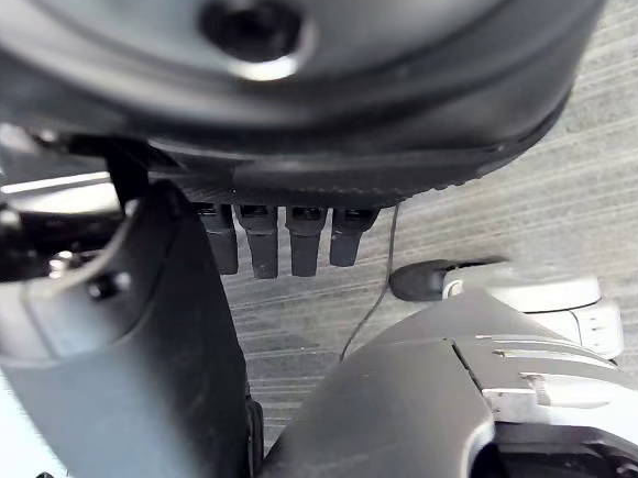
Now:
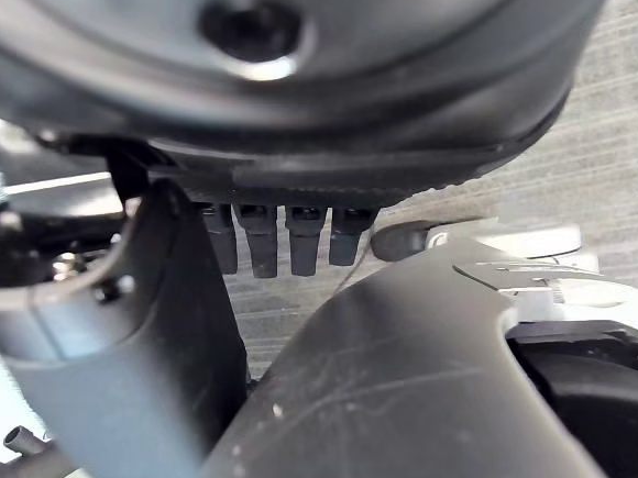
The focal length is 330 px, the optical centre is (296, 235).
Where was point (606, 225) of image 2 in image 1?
[635, 265]
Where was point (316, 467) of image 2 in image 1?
out of view
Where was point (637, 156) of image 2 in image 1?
out of view
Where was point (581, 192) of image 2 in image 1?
[605, 231]
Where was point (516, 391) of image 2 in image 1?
out of view
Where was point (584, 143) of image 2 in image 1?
[605, 181]
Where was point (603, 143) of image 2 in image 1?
[624, 181]
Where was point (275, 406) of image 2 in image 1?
out of view
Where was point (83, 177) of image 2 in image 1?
moved
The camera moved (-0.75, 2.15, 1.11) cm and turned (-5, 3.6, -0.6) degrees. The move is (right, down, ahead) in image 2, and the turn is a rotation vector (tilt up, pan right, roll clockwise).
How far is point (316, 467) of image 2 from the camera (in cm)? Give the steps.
Match in image 1: out of view, so can't triangulate
Depth by eye: about 4.7 cm
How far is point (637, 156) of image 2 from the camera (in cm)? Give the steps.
Match in image 1: out of view, so can't triangulate
Depth by eye: about 49.0 cm
